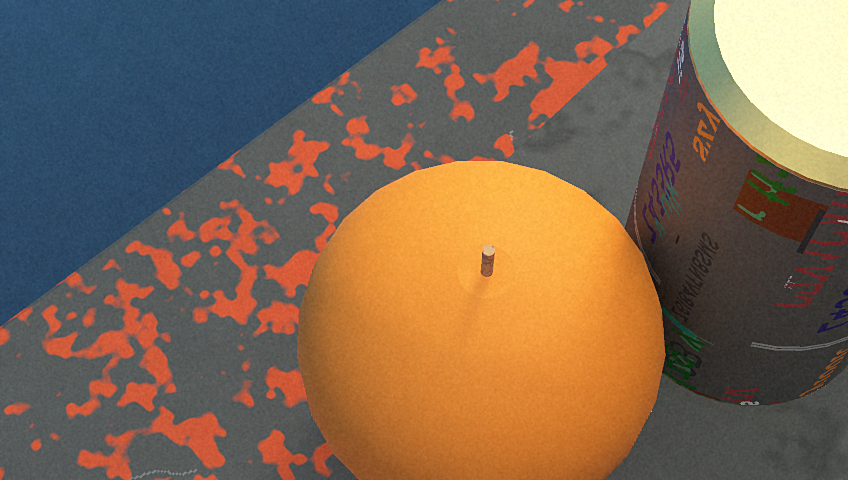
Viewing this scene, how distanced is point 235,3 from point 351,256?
0.670 meters

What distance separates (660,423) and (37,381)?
15.9cm

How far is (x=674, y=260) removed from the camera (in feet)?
1.017

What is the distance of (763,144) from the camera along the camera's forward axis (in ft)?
0.831

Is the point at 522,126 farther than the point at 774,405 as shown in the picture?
Yes

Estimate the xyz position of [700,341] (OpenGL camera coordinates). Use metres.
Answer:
(0.064, -0.024, -0.328)

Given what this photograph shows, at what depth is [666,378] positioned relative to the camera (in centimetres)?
36.0

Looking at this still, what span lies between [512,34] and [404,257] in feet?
0.440

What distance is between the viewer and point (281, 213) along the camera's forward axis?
382 mm

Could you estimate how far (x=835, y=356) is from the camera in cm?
32.9

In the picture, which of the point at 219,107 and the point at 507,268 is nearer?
the point at 507,268

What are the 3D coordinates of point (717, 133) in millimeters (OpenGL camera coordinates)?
(54, 20, -262)

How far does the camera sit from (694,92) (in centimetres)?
26.5

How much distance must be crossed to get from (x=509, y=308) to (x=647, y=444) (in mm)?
85

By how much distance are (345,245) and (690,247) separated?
7.4 cm

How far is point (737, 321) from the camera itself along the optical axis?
12.22 inches

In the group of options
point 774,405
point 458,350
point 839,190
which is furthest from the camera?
point 774,405

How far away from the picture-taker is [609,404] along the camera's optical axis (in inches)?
11.52

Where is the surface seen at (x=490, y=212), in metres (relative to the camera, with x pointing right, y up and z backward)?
(0.014, 0.006, -0.297)

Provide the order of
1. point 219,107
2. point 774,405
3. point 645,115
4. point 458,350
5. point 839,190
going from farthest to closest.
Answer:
point 219,107
point 645,115
point 774,405
point 458,350
point 839,190

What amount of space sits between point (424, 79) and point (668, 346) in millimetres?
110

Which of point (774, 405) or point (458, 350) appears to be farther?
point (774, 405)

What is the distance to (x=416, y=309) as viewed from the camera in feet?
0.943
